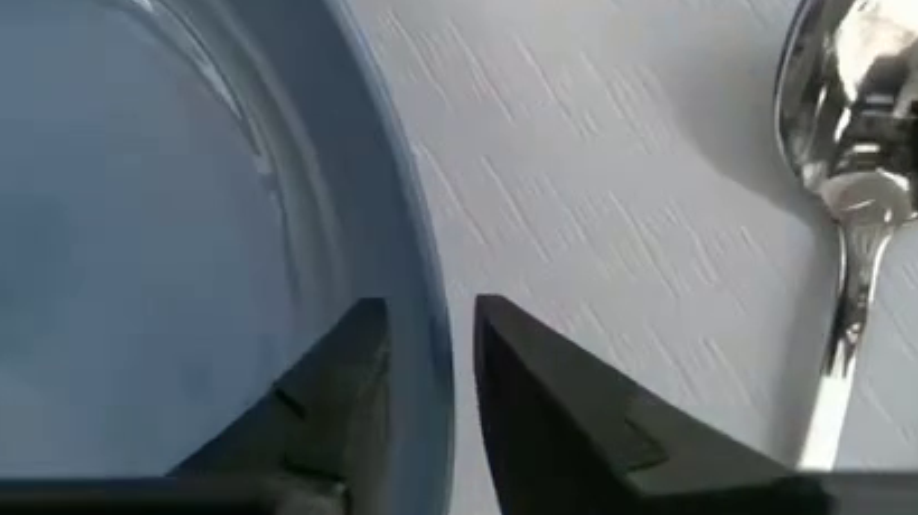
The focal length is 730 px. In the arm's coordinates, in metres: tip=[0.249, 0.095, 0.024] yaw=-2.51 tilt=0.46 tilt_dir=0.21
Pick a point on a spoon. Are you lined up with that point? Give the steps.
Spoon: pixel (894, 45)
Going straight down, the gripper lands at: (494, 270)
Offset right in the picture: about 0.059 m
Offset up in the picture: about 0.042 m
Picture right, in the arm's axes = (cos(yaw), sin(yaw)) = (cos(-2.51), sin(-2.51)) = (-0.807, -0.590)
Picture up, in the arm's axes = (-sin(yaw), cos(yaw)) = (0.590, -0.807)
Move = offset right * picture right + offset up * picture up = 0.059 * (-0.807, -0.590) + 0.042 * (0.590, -0.807) = (-0.023, -0.069) m
New position = tip + move = (0.249, 0.095) + (-0.023, -0.069) = (0.226, 0.026) m
Length of the move = sqrt((-0.023)^2 + (-0.069)^2) = 0.073 m
Lined up (within 0.02 m)? 0.073 >= 0.02, so no
